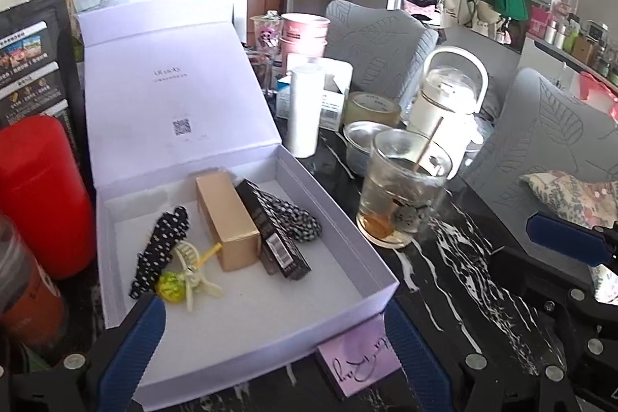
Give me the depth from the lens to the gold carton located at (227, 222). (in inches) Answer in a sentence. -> The distance between the lens and the gold carton located at (227, 222) is 11 inches.
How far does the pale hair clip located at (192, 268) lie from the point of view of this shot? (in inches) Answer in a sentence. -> The pale hair clip located at (192, 268) lies at roughly 11 inches from the camera.
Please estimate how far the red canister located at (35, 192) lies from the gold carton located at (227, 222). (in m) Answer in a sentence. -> The real-world distance between the red canister located at (35, 192) and the gold carton located at (227, 222) is approximately 0.18 metres.
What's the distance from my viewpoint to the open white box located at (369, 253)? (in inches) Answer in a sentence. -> The open white box located at (369, 253) has a depth from the camera of 10 inches.
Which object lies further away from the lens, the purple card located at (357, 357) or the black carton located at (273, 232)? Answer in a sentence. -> Between the purple card located at (357, 357) and the black carton located at (273, 232), the more distant from the lens is the black carton.
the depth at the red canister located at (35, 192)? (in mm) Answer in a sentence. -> The red canister located at (35, 192) lies at roughly 206 millimetres from the camera.
